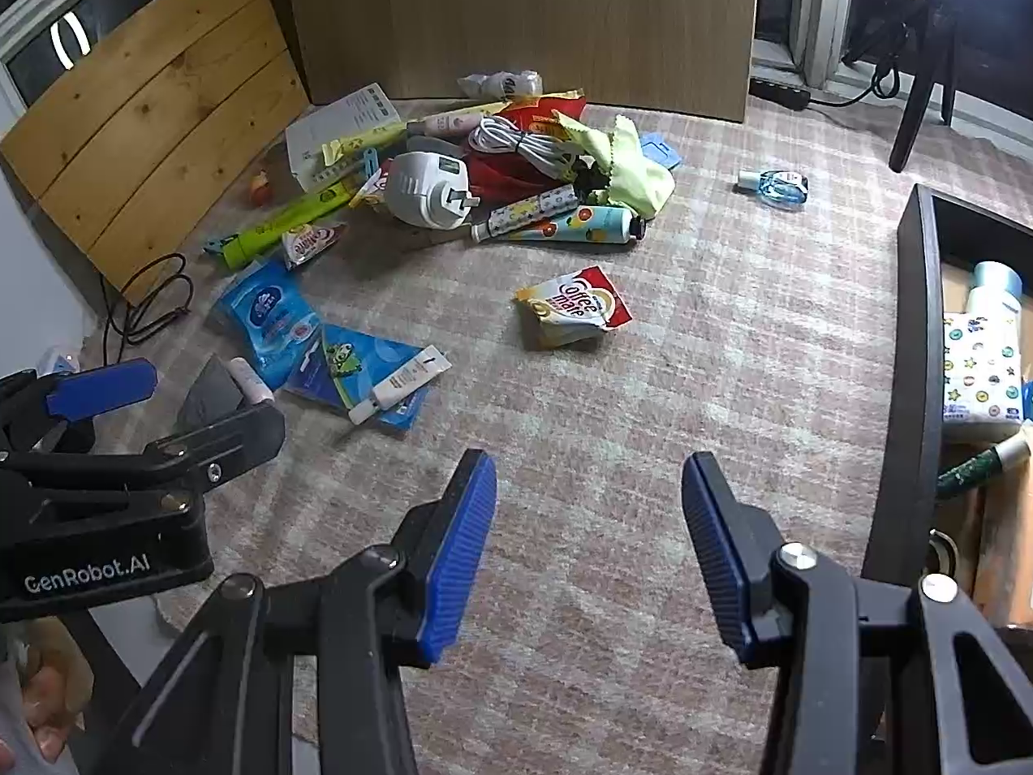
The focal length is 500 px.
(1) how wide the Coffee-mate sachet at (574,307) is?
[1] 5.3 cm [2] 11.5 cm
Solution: [1] 5.3 cm
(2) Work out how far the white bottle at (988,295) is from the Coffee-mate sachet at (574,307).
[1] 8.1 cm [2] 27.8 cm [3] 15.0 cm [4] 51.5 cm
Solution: [2] 27.8 cm
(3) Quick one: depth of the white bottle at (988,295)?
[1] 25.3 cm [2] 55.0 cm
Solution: [1] 25.3 cm
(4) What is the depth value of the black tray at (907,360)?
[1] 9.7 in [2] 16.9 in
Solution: [1] 9.7 in
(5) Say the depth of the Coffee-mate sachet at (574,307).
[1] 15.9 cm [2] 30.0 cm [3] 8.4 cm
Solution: [2] 30.0 cm
